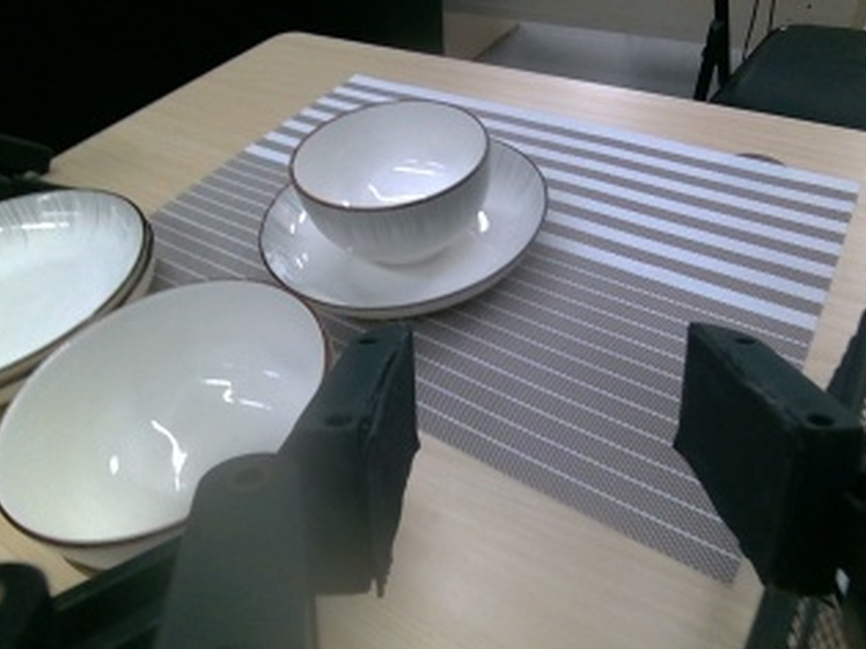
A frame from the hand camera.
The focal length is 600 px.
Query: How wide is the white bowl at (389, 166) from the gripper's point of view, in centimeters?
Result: 11.2 centimeters
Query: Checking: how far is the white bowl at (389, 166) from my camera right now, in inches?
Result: 15.1 inches
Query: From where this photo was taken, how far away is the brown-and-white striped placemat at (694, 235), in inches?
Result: 15.0 inches
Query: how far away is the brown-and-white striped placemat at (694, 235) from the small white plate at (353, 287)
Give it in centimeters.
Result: 21.7 centimeters
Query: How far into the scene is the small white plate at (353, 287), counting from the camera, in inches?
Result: 14.3 inches
